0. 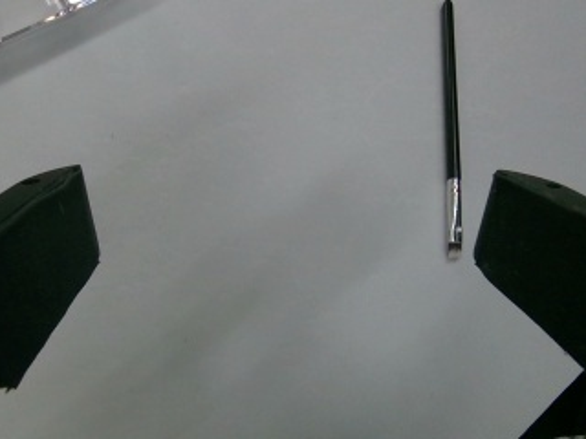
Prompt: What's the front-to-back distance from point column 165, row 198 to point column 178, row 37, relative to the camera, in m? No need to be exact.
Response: 0.03

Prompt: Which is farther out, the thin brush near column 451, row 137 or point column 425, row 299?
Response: thin brush near column 451, row 137

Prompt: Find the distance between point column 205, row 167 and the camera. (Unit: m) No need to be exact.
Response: 0.18

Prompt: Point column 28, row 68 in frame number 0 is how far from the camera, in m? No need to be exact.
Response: 0.19

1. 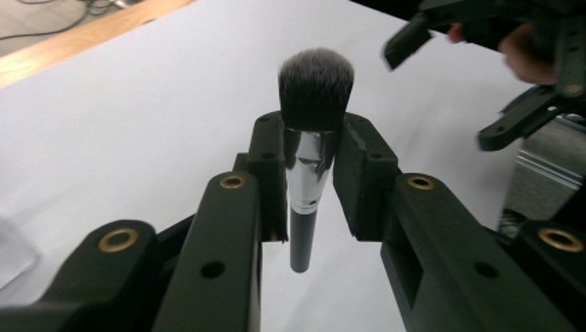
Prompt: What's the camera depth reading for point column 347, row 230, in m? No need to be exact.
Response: 0.25

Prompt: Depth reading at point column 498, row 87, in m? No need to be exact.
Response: 0.39

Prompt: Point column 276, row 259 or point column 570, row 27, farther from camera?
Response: point column 276, row 259

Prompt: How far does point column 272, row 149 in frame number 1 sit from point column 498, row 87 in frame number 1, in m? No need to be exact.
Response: 0.42

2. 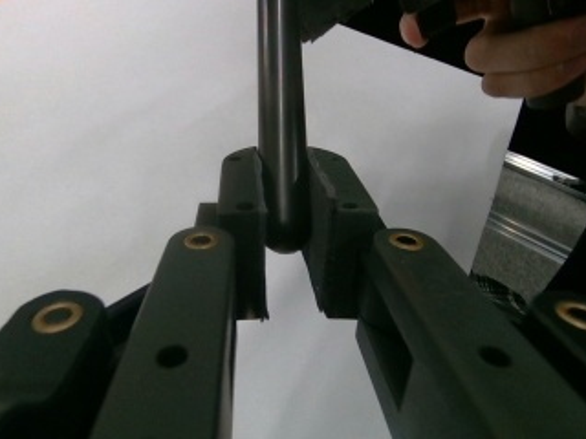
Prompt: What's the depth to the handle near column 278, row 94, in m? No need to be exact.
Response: 0.11

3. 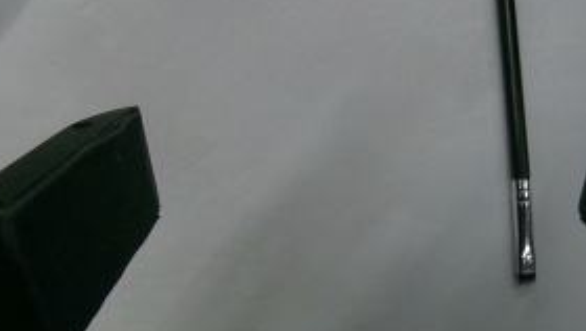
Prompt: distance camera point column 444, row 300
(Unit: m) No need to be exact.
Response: 0.15

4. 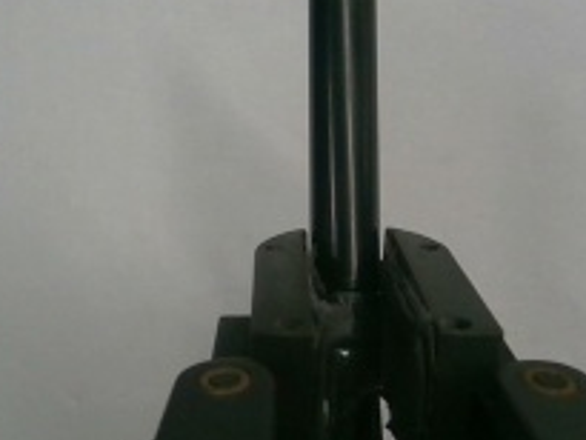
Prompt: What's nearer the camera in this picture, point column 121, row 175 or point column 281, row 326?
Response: point column 281, row 326

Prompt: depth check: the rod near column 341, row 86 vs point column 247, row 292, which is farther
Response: point column 247, row 292

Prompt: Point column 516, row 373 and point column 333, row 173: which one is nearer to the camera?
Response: point column 516, row 373

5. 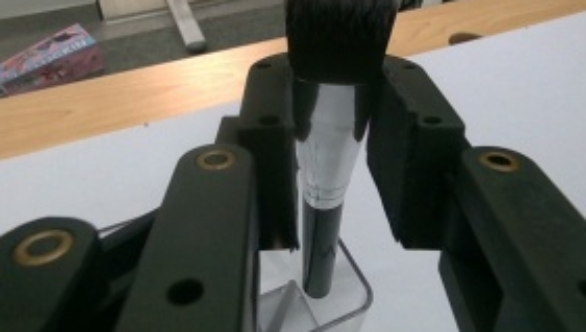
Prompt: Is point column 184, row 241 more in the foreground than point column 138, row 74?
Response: Yes.

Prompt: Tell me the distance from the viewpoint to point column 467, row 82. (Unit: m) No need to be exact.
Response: 0.40

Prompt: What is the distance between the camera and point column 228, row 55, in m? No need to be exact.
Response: 0.45

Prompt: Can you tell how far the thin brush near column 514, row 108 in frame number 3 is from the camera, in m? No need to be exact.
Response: 0.14

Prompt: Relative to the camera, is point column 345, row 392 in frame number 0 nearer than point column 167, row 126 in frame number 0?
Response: Yes.

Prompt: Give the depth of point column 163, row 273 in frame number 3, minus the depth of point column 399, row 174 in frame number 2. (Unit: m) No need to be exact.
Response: -0.16

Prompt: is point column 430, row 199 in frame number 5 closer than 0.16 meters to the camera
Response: Yes.

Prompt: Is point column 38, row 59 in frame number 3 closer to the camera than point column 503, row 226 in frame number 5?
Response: No.

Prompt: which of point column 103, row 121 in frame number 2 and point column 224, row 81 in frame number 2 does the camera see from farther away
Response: point column 224, row 81 in frame number 2

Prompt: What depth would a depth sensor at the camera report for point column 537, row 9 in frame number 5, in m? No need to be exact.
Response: 0.54

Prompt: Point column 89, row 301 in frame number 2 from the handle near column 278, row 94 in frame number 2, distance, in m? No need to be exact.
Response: 0.07

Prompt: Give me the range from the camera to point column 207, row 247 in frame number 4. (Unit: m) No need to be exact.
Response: 0.18

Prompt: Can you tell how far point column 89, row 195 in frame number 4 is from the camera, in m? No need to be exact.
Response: 0.19

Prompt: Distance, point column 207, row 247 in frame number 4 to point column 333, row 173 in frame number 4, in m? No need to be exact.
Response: 0.10

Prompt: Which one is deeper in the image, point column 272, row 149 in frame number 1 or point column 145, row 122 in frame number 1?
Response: point column 145, row 122 in frame number 1

